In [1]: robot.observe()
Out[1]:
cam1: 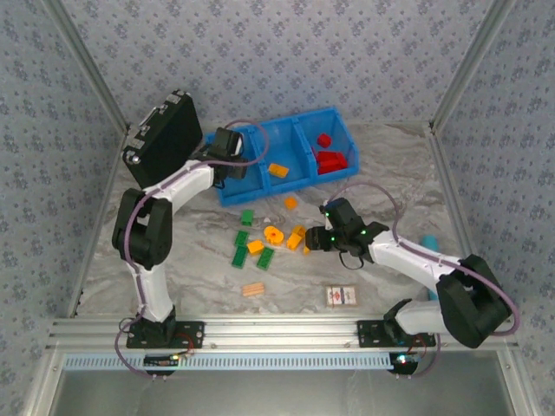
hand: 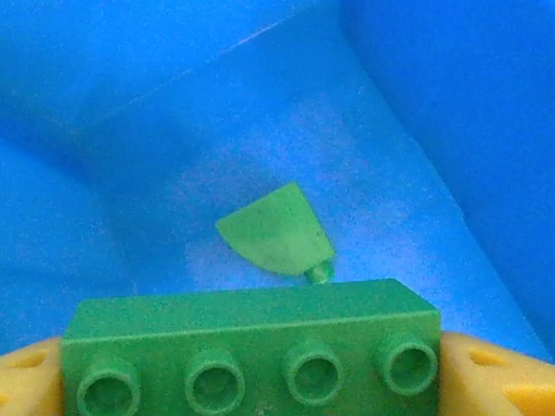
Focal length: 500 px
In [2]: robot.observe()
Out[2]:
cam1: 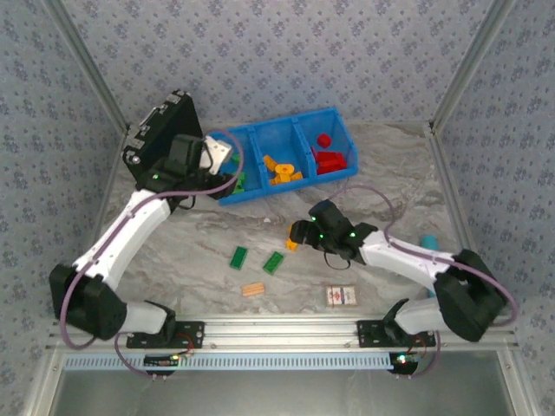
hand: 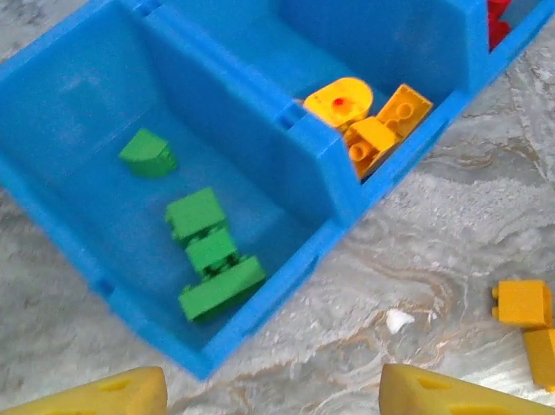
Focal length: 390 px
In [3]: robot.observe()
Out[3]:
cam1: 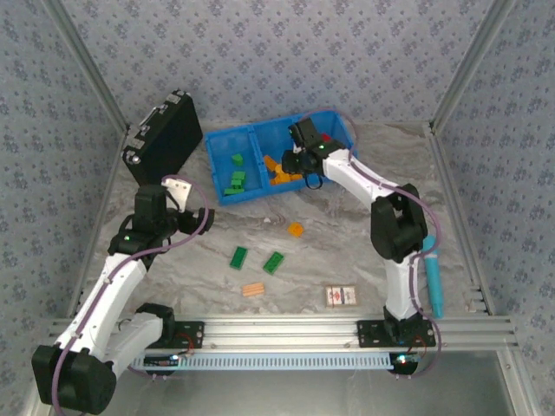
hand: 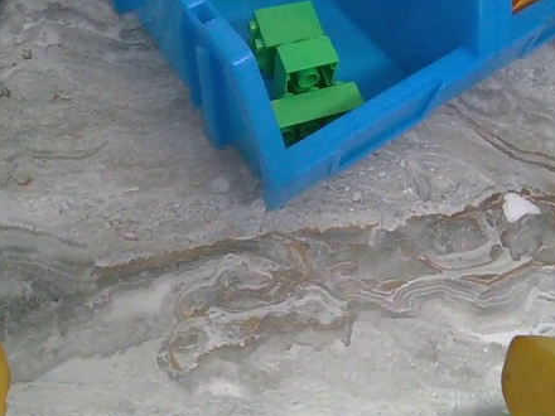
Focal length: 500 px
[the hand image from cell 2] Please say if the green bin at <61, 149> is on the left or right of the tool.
Left for the green bin at <61, 149>.

